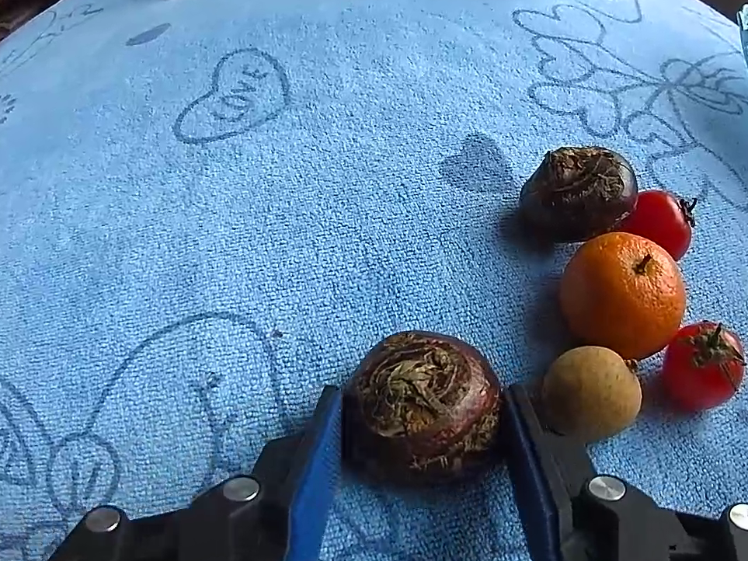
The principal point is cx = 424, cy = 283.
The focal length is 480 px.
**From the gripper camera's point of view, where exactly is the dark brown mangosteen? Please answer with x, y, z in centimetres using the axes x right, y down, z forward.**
(0.1, 3.0, 10.7)

